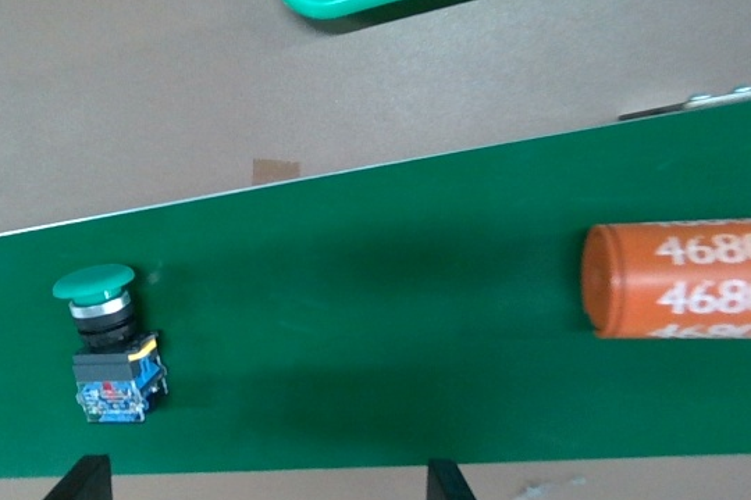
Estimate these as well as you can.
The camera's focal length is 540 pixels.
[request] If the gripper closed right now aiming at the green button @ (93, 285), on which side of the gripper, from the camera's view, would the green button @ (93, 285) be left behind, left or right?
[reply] Left.
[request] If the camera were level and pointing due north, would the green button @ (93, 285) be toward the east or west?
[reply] West.
